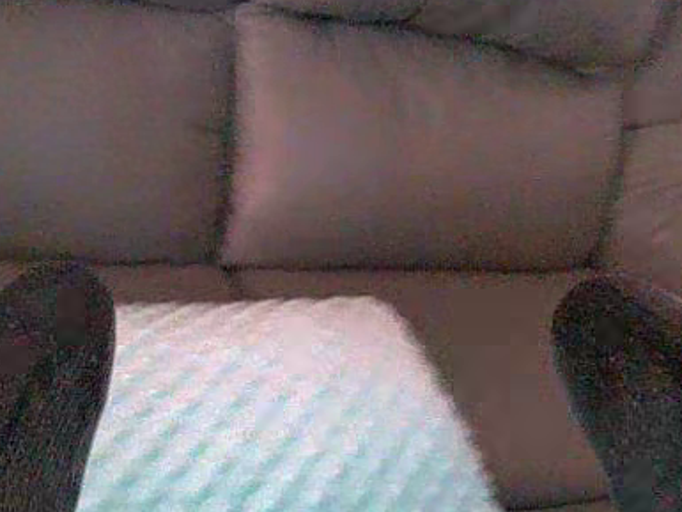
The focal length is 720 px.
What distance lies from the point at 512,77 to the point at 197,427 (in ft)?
2.006

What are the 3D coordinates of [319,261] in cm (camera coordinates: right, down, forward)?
(-2.5, 0.6, 80.1)

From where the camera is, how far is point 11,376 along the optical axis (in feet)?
0.222

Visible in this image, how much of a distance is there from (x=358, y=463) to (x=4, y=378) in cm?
40.3

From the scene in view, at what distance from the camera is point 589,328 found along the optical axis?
0.096 m

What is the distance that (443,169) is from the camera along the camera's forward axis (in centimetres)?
82.1

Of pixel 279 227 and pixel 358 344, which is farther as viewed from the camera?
pixel 279 227

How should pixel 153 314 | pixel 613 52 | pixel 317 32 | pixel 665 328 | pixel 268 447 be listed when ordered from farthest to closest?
1. pixel 613 52
2. pixel 317 32
3. pixel 153 314
4. pixel 268 447
5. pixel 665 328

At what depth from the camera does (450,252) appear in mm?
861

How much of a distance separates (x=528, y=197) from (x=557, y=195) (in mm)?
46

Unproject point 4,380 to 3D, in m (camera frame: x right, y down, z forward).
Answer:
(-0.033, 0.012, 0.067)

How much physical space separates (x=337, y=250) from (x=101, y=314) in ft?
2.335

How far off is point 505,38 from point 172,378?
1.973 ft

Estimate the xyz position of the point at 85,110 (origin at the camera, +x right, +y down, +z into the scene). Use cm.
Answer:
(-23.6, -13.4, 64.7)

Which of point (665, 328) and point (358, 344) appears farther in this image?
point (358, 344)

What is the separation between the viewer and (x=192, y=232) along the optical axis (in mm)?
738

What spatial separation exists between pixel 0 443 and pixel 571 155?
2.991 ft

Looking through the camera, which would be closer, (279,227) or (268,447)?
(268,447)

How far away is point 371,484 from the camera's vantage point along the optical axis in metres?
0.447

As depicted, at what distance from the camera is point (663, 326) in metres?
0.086

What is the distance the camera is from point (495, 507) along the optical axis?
0.507m

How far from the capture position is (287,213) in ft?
2.515

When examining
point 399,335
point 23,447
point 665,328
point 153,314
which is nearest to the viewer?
point 23,447
